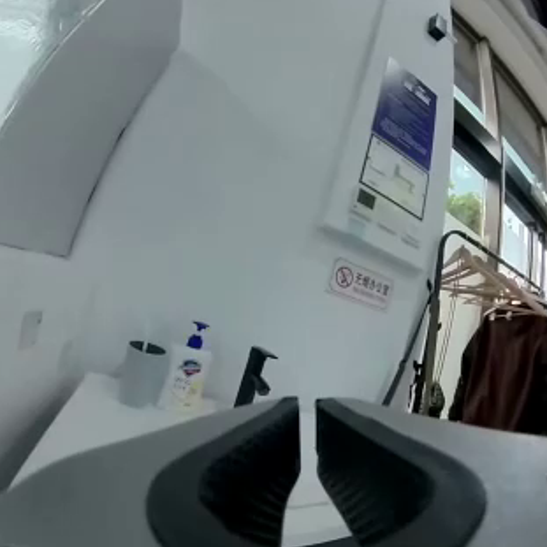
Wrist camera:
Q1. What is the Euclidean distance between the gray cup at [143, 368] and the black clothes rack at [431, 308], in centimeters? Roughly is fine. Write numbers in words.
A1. Eighty-six centimetres.

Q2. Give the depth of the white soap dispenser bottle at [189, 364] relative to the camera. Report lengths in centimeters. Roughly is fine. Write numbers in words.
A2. Fifty-one centimetres.

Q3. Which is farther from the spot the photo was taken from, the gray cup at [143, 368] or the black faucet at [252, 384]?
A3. The black faucet.

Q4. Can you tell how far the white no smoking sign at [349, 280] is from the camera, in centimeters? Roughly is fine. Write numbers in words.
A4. Eighty-four centimetres.

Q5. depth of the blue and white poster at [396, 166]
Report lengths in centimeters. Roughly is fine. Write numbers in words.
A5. Ninety centimetres.

